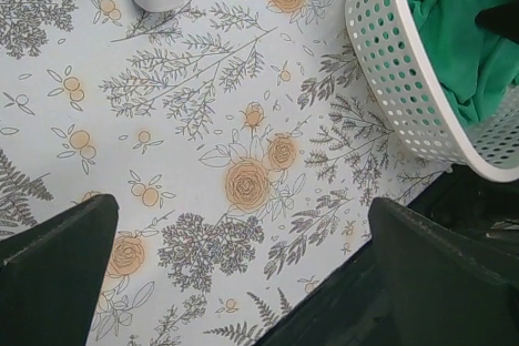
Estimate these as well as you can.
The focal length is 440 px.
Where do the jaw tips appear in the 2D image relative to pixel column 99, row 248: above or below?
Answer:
above
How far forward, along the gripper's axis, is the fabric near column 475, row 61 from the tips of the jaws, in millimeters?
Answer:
257 mm
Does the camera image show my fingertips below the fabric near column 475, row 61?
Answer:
yes
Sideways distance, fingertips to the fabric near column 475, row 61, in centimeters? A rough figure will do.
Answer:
22 cm right
